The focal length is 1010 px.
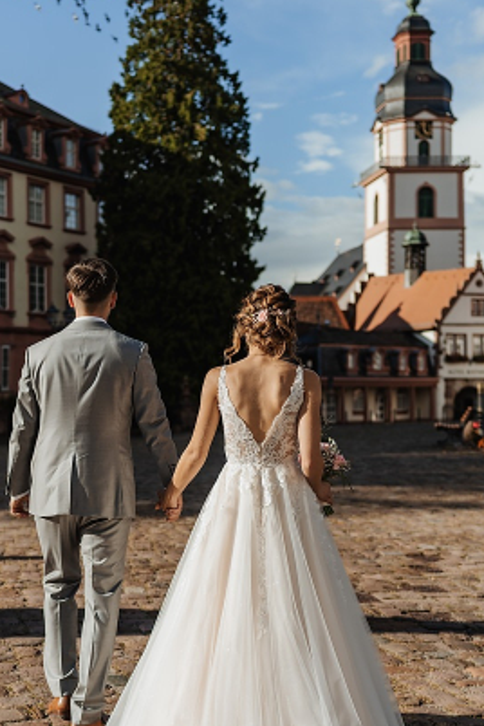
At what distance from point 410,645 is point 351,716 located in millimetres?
3057

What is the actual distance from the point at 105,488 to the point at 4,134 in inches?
1597

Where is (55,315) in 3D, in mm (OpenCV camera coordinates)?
(-5375, -1373, 29027)

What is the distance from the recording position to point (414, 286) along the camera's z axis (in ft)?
234

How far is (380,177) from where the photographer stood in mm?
78849

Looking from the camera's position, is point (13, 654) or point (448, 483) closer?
point (13, 654)

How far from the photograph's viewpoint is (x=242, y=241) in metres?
40.1

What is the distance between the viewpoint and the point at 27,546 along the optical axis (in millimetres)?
10862

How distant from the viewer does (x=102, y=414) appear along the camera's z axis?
463cm

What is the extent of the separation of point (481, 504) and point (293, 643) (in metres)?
12.0

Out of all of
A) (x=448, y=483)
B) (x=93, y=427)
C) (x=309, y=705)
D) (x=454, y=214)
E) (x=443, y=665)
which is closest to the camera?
(x=309, y=705)

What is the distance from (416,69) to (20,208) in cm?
4561

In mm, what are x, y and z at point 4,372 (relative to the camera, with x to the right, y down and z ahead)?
(-10074, 426, 42764)

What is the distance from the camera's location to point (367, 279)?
80.1m

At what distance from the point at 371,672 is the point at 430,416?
62.3 metres

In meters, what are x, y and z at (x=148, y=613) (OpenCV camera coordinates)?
(-0.70, 1.87, 7.50)

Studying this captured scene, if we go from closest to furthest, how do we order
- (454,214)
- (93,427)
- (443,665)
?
(93,427), (443,665), (454,214)

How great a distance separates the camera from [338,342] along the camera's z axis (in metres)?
62.1

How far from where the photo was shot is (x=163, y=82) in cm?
4072

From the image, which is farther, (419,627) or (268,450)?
(419,627)

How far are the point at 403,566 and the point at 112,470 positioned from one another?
19.1 ft

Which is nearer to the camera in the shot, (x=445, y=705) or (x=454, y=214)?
(x=445, y=705)

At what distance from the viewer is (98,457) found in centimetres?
463
